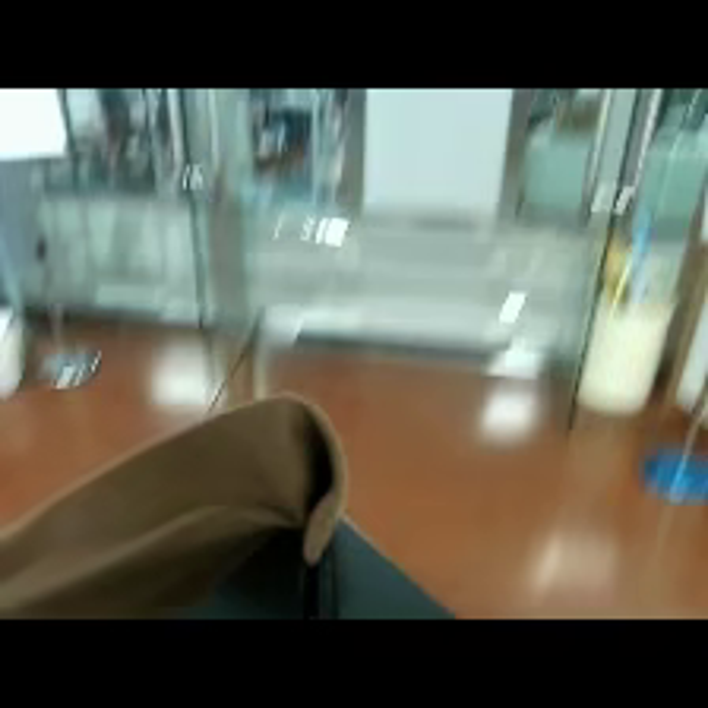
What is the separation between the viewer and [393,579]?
153 mm

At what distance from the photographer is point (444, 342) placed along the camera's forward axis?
149.4 centimetres
